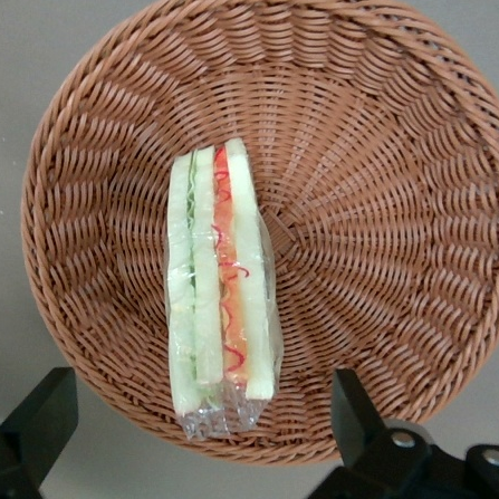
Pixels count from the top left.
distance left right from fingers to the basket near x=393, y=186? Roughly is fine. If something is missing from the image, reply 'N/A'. From here, 110mm to the right.
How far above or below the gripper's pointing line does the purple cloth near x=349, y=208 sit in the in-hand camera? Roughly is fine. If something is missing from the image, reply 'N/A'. N/A
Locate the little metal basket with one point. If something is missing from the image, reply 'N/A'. N/A
